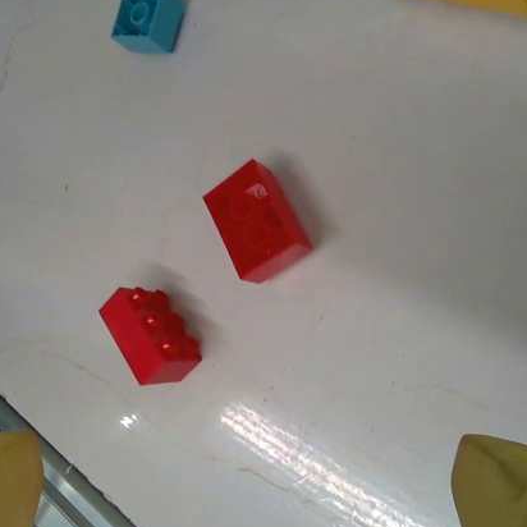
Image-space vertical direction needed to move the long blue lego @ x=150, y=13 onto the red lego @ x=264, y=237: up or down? down
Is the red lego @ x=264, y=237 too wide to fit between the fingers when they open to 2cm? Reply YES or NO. YES
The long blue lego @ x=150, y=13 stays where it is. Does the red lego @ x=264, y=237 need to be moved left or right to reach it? left
